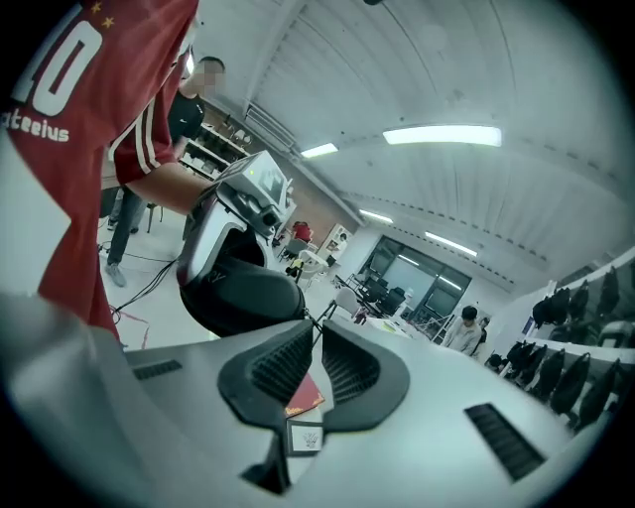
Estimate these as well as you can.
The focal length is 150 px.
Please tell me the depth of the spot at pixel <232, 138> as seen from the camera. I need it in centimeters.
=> Somewhere near 272.9 centimeters.
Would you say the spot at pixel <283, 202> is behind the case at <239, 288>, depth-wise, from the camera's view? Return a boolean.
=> True
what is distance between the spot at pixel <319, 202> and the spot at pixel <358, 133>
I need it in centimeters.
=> Straight line: 300.7 centimeters.
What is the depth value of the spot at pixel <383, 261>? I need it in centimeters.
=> 476.4 centimeters.
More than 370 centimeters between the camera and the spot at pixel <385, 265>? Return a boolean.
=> True
